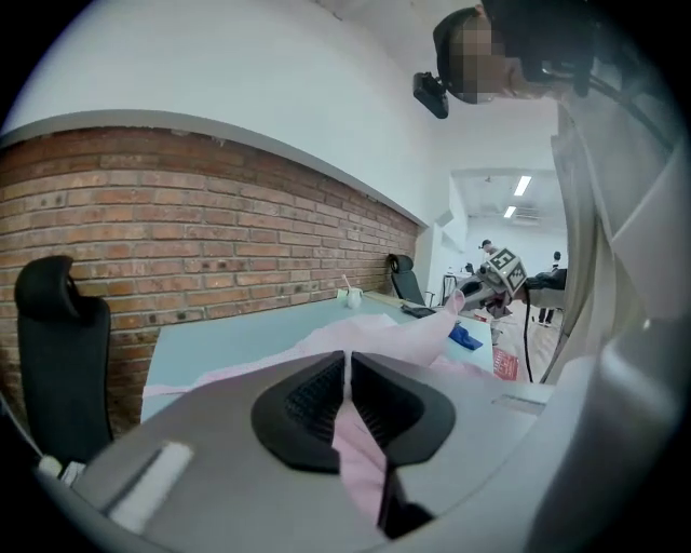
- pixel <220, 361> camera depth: 0.320 m
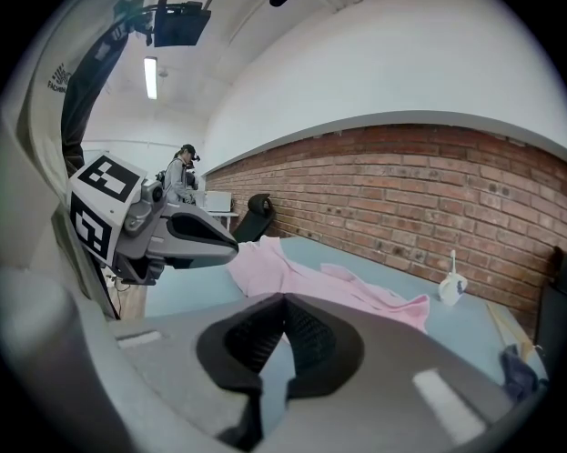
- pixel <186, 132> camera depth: 2.720 m
